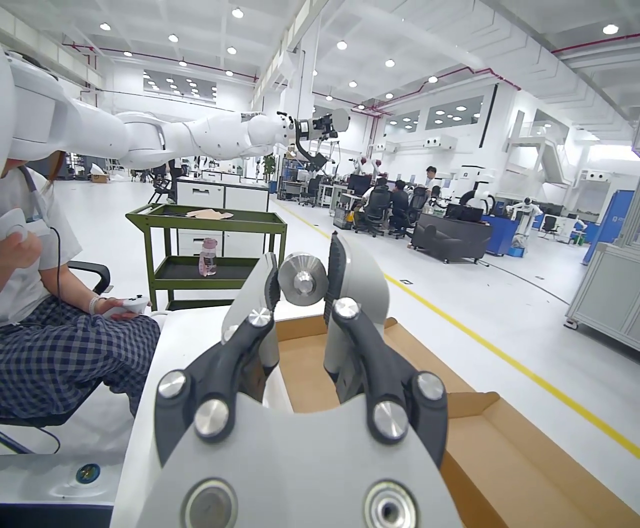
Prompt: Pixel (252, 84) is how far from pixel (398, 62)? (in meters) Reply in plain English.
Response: The distance is about 3.81 metres.

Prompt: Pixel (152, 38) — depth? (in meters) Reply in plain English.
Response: Estimated at 4.81 metres.

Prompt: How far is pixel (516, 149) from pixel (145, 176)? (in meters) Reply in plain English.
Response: They're about 8.33 metres apart.

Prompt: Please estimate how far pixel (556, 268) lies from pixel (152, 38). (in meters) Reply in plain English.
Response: roughly 9.13 metres

